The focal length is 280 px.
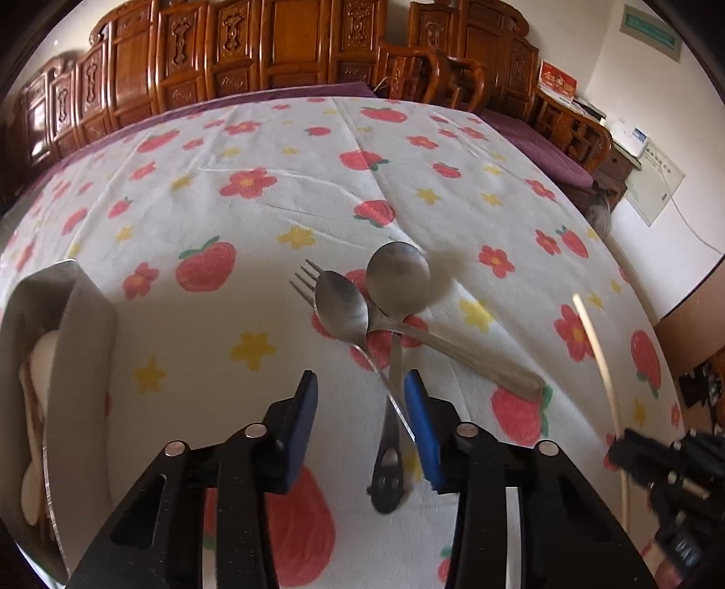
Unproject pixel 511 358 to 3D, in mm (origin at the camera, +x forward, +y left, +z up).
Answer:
(168, -101, -34)

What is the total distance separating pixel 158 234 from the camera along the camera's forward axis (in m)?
0.19

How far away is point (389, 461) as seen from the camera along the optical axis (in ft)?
0.42

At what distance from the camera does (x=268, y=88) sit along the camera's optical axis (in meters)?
0.79

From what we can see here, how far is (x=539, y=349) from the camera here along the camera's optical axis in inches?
6.86

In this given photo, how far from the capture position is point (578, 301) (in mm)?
201

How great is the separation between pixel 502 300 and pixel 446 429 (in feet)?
0.48

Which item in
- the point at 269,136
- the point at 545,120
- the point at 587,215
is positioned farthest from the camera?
the point at 587,215

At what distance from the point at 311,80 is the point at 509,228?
103.8 cm

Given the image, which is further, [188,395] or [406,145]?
[406,145]

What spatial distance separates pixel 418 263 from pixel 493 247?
9.6 centimetres

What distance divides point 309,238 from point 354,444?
14.6 centimetres

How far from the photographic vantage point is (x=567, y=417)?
0.481ft

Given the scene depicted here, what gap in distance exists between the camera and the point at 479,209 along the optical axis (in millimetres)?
255

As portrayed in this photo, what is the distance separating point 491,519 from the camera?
4.3cm

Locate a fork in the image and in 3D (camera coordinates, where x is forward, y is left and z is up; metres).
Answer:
(302, 277), at (0.183, 0.039, 0.020)

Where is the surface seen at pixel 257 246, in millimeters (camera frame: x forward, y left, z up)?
(193, 78, 46)

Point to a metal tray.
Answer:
[86, 308]

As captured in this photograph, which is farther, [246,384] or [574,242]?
[574,242]
